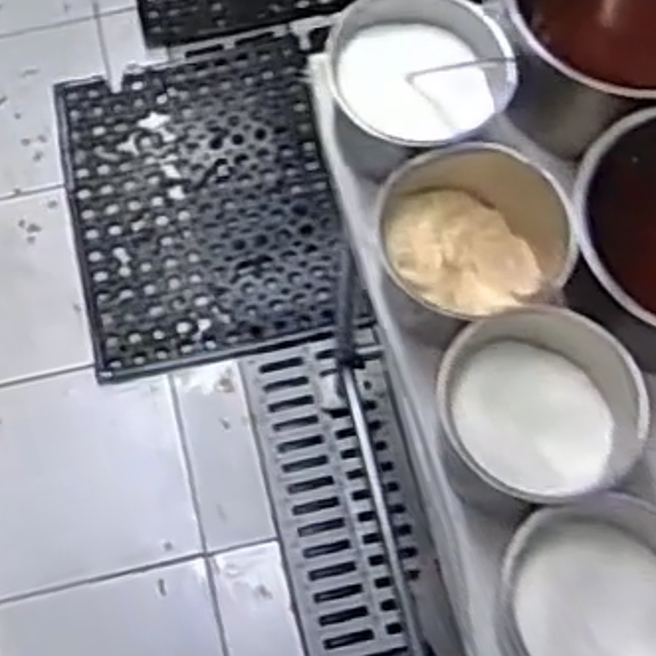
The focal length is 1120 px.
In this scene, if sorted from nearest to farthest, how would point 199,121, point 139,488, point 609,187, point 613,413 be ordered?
point 613,413 < point 609,187 < point 139,488 < point 199,121

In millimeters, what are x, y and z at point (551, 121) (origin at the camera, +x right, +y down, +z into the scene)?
(157, -145, 792)

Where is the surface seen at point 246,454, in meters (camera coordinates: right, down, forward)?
(-0.114, 0.176, 1.569)

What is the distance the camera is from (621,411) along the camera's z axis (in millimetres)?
701

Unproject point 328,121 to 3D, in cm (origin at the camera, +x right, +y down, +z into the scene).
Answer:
(0.0, -14.9, 80.4)

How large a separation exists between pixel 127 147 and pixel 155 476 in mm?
533

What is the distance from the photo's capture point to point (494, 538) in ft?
2.339

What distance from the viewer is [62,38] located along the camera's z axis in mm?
1831

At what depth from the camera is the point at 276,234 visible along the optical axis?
1.697 metres

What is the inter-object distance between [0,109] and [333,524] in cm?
85.4

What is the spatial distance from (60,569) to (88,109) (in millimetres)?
729

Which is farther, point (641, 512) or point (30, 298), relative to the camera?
point (30, 298)

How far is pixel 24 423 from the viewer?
1583 millimetres

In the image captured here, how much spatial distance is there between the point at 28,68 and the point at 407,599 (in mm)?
1063

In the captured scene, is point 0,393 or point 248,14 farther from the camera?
point 248,14

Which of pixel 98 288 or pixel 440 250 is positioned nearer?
pixel 440 250

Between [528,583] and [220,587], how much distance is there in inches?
36.81

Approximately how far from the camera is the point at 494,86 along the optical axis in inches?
30.63

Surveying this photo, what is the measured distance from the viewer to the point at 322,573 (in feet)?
4.954

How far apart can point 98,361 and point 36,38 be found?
0.601 m

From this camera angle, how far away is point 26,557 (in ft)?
4.932

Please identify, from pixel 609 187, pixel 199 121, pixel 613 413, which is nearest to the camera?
pixel 613 413

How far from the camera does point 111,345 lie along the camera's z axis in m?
1.620
